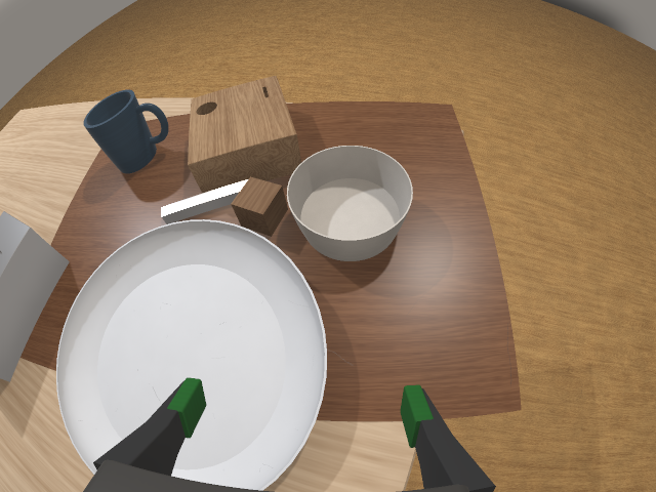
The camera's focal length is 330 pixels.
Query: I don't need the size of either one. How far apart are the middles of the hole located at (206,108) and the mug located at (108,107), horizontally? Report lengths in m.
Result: about 0.124 m
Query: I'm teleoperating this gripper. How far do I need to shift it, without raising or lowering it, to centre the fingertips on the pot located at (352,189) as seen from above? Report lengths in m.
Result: about 0.178 m
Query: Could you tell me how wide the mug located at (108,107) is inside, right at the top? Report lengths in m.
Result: about 0.065 m
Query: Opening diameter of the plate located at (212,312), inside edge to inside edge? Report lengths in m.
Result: about 0.249 m
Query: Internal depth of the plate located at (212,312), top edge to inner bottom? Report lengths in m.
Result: about 0.025 m
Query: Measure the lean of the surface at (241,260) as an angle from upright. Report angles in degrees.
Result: about 64 degrees
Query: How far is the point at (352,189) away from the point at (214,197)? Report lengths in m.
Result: about 0.139 m
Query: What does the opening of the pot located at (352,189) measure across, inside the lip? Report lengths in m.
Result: about 0.104 m
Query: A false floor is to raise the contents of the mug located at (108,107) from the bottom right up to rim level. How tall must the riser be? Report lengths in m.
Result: about 0.087 m
